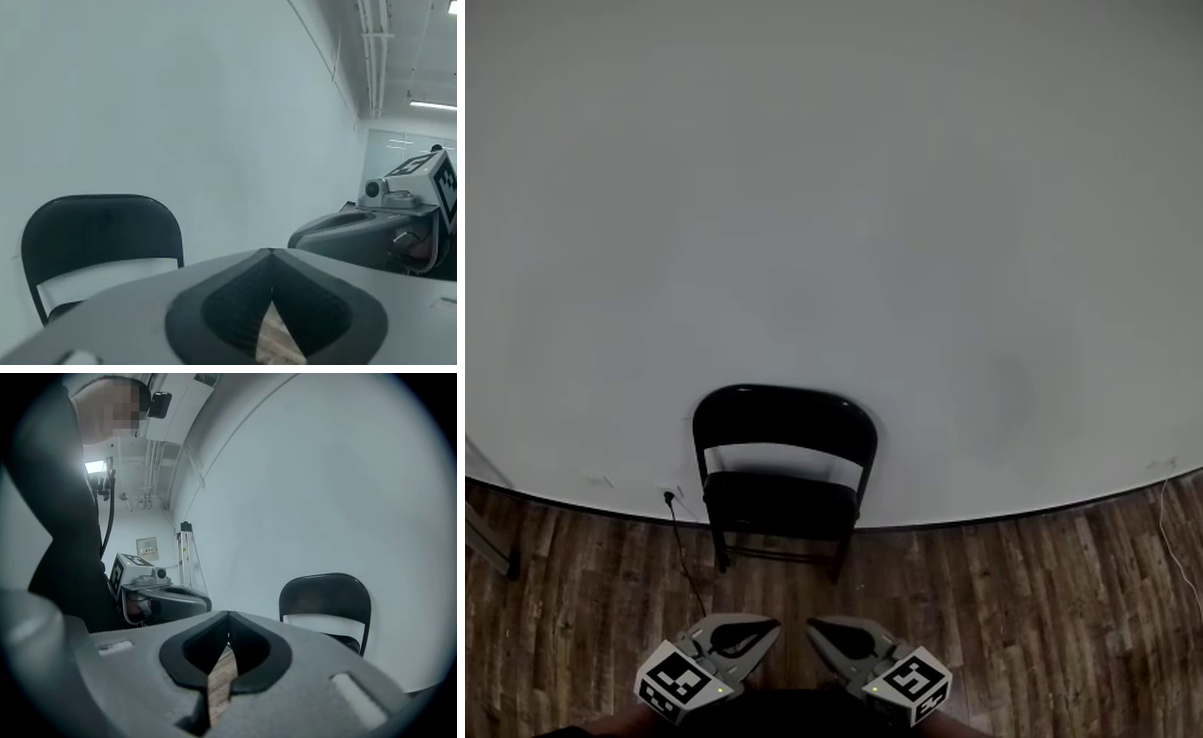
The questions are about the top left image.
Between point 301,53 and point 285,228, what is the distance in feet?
4.368

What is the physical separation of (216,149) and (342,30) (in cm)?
236.6

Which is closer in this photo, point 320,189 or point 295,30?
point 295,30

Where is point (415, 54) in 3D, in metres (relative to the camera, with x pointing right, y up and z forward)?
(3.358, 2.336, 1.749)

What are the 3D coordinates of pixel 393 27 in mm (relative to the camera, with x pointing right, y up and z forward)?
(2509, 2463, 1500)

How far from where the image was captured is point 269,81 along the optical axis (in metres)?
0.837

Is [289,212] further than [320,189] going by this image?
No

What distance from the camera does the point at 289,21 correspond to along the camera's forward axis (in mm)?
809

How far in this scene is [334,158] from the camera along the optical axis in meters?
2.166

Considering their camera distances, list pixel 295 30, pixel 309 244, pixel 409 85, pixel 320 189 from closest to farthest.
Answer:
pixel 309 244 → pixel 295 30 → pixel 320 189 → pixel 409 85

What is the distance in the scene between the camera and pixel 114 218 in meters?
0.482

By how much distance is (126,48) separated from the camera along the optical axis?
1.300 ft

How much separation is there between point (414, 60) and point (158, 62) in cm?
446.9

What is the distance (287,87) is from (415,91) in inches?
179.84

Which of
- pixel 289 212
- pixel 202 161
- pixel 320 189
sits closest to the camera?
pixel 202 161

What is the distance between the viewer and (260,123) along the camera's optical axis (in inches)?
34.52

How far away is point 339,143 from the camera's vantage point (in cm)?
224.5

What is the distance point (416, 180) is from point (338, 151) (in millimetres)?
2583

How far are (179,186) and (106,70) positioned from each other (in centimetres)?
41.3

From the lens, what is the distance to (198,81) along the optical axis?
1.886 feet

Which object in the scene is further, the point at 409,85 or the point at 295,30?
the point at 409,85

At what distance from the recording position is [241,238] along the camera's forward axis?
0.984 m

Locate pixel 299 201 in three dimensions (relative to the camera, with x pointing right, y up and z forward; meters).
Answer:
(0.608, -0.179, 1.505)
